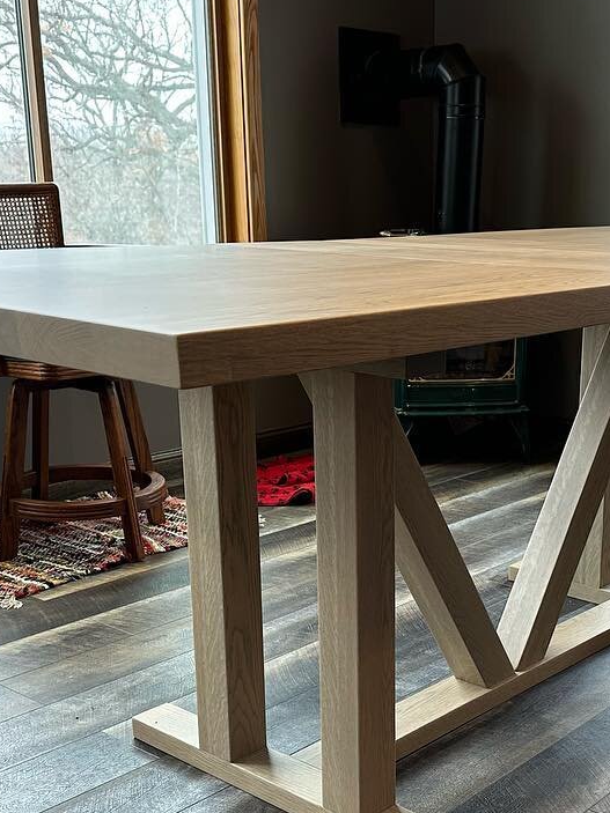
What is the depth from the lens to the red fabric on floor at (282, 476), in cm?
370.7
